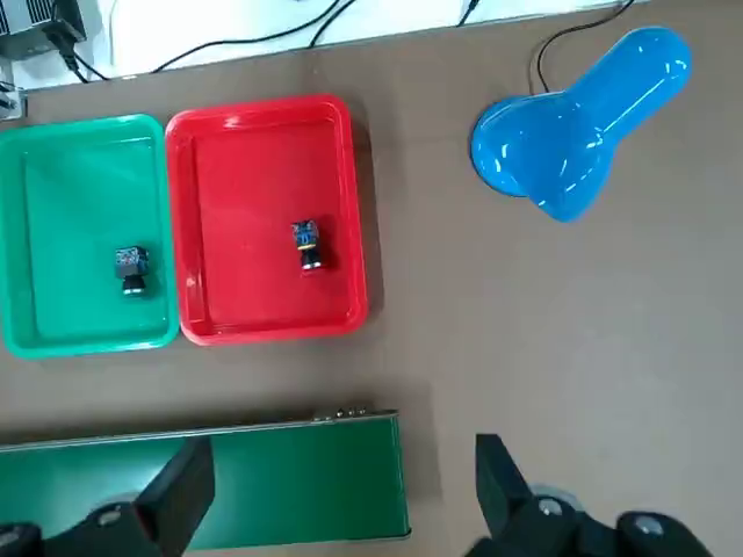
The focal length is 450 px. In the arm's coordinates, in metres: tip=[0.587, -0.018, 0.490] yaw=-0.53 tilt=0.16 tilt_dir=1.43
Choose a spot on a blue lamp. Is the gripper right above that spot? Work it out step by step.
Blue lamp: at (581, 123)
Where the gripper would land: (389, 329)
Offset right in the image ≈ 0.147 m
Offset up in the image ≈ 0.170 m
Image right, in the arm's axes = (cos(yaw), sin(yaw)) = (cos(-0.53), sin(-0.53)) = (0.863, -0.506)
Image up, in the arm's axes = (-sin(yaw), cos(yaw)) = (0.506, 0.863)
Move = offset right * image right + offset up * image up = 0.147 * (0.863, -0.506) + 0.170 * (0.506, 0.863) = (0.213, 0.072) m
Goal = tip + move = (0.587, -0.018) + (0.213, 0.072) = (0.800, 0.054) m
Distance to move = sqrt(0.213^2 + 0.072^2) = 0.225 m
Lined up (within 0.02 m)? 0.225 >= 0.02, so no
